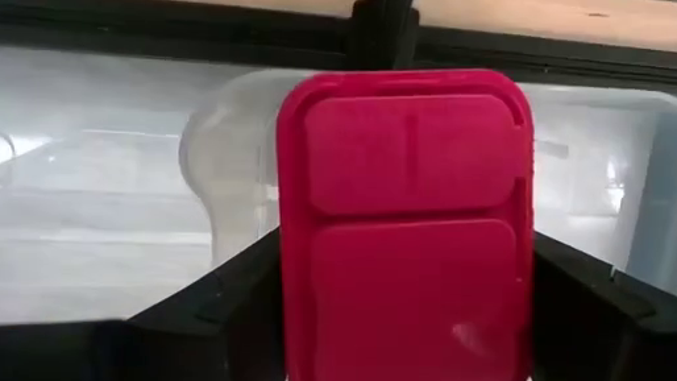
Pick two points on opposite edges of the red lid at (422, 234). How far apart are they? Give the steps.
Physical size ~ 4.3 cm
Edges: (281, 234), (532, 234)
Apparent size = 532 - 281 = 251 px
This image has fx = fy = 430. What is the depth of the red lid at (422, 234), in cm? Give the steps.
Depth = focal length * physical size / apparent size = 430 * 4.3 / 251 = 7.4 cm
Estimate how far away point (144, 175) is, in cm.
17.7
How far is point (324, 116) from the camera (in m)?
0.069
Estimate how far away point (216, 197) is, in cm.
18.1
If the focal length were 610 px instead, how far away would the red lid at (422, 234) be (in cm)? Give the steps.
Depth = focal length * physical size / apparent size = 610 * 4.3 / 251 = 10.5 cm
